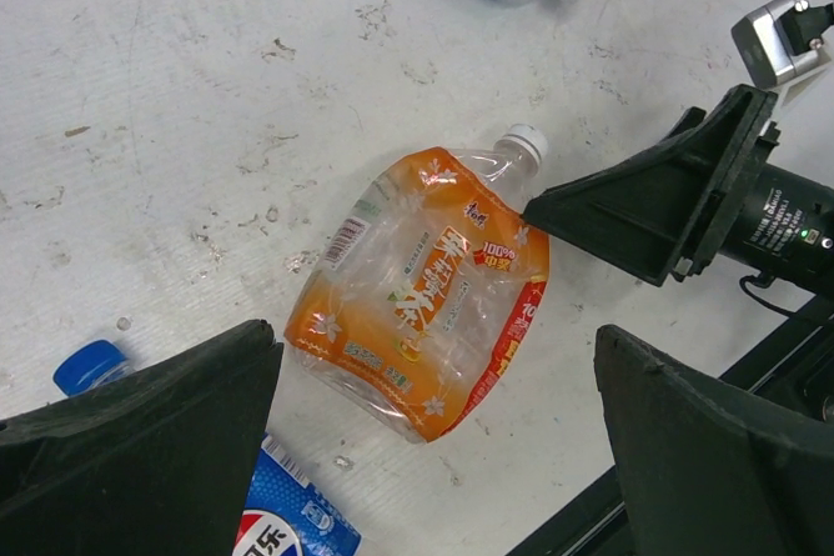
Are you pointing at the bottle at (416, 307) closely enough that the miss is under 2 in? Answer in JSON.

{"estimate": false}

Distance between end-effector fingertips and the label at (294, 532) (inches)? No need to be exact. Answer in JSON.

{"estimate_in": 7}

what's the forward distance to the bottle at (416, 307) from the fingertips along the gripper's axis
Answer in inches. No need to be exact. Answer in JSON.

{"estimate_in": 3}

